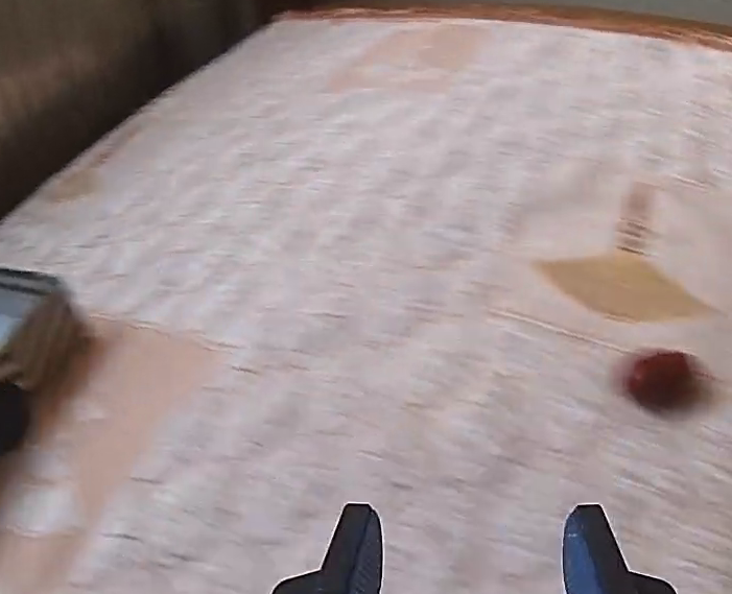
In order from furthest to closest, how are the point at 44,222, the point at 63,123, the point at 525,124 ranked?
1. the point at 63,123
2. the point at 44,222
3. the point at 525,124

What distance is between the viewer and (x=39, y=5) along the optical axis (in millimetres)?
528

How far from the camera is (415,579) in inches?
7.02

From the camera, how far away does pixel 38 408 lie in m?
0.269

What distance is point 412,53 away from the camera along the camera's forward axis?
49.3cm

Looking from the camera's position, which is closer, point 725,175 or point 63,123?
point 725,175

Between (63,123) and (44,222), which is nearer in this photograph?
(44,222)

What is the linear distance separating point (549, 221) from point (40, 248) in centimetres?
31.2

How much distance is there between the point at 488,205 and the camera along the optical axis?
0.315 meters

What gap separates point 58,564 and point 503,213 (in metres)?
0.250

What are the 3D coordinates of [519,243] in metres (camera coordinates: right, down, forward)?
(0.070, -0.025, 0.289)

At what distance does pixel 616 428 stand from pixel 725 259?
11.2cm

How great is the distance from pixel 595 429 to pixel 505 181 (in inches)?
6.46

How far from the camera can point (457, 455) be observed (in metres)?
0.209

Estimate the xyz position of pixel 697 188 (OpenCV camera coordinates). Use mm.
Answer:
(169, -60, 300)

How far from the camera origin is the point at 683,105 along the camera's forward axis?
14.49 inches

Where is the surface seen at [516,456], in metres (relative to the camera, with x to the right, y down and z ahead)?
(0.049, 0.053, 0.204)

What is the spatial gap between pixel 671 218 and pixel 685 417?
0.122 m

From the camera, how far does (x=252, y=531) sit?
0.663ft

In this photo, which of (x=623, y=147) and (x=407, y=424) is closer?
(x=407, y=424)

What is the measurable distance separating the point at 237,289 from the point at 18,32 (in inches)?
17.08

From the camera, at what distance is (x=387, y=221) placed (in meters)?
0.319

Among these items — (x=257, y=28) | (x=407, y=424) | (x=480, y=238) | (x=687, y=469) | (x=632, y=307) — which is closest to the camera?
(x=687, y=469)
